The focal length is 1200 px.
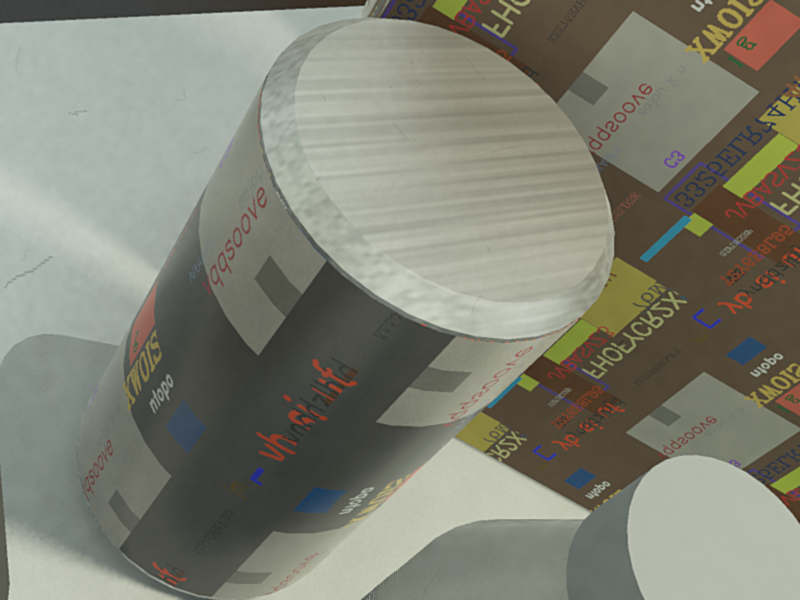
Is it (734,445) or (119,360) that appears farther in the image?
(734,445)

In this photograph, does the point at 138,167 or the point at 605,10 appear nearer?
the point at 605,10

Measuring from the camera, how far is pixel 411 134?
19.4cm

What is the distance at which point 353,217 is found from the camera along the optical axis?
0.178 metres

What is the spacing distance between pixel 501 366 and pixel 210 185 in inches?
2.34

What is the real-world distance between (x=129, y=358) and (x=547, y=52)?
101 mm

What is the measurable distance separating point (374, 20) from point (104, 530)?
126mm

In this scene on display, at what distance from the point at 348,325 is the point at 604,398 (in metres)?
0.128

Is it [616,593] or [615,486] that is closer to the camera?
[616,593]

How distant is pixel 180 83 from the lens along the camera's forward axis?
13.76 inches

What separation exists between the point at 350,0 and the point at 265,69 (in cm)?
128.8

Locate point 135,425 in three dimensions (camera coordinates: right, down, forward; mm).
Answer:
(-52, 25, 235)

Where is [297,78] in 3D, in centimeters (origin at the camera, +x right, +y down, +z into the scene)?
(-1.6, -3.5, 18.9)

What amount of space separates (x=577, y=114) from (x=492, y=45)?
0.073ft

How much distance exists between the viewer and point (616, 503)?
0.478ft

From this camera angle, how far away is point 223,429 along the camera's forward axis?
214 millimetres

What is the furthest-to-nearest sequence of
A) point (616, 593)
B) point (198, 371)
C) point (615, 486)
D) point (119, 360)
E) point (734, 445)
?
point (615, 486)
point (734, 445)
point (119, 360)
point (198, 371)
point (616, 593)

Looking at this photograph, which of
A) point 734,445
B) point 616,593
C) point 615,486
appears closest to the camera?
point 616,593

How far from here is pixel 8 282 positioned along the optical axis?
0.945 feet

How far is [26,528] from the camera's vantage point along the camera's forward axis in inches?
10.12

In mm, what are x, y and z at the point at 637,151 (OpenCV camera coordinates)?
(48, -30, 241)

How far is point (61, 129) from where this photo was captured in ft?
1.051

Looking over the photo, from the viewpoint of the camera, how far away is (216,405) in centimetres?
21.2
